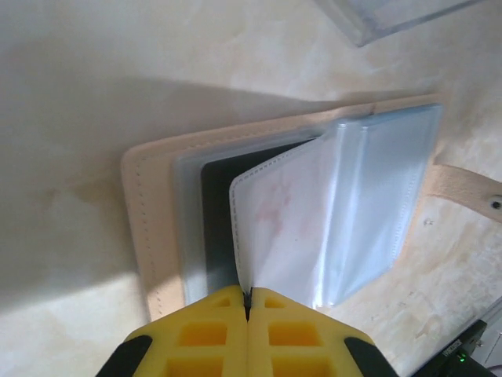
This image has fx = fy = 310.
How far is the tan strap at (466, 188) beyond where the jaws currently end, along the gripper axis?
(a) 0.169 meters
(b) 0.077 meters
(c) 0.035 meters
(b)
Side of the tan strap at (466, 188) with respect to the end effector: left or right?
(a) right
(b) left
(a)
